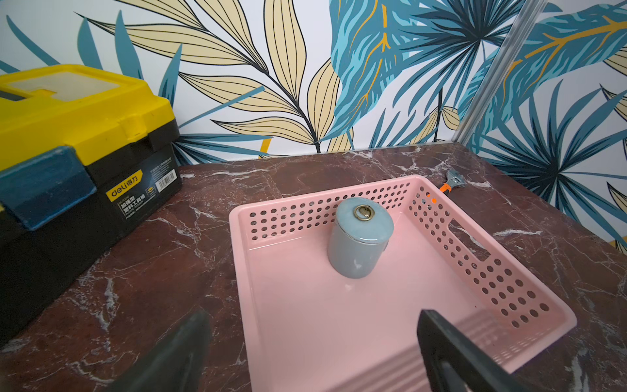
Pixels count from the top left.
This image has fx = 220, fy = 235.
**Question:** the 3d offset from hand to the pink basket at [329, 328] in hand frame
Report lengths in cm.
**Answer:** Right: 2.1cm, down: 17.6cm, forward: 11.2cm

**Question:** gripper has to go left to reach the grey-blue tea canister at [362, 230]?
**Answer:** No

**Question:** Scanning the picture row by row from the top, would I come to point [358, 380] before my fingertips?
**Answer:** No

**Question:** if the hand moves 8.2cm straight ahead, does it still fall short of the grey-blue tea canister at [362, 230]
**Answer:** Yes

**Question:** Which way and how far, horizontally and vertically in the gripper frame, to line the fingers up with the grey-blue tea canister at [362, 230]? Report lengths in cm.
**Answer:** Right: 6.3cm, down: 7.5cm

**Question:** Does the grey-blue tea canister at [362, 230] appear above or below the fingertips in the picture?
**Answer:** Above

